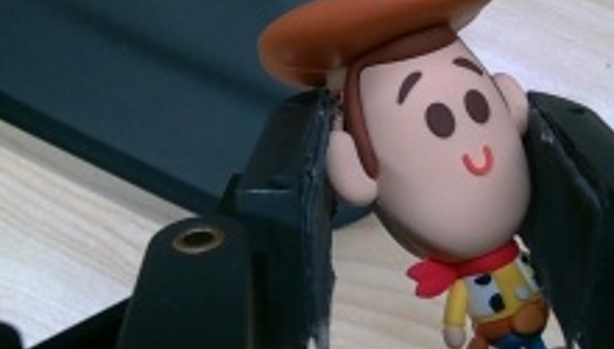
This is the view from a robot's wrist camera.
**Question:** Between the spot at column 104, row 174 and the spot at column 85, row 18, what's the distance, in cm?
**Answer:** Approximately 8.3 cm.

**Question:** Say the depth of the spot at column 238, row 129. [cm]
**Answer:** Approximately 31.1 cm.

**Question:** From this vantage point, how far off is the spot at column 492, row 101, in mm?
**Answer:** Approximately 91 mm.

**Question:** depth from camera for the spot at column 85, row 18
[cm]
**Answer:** Approximately 32.5 cm.

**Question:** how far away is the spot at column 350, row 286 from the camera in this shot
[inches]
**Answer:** Approximately 11.7 in.

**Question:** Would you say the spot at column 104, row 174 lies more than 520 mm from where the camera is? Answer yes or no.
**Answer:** No.

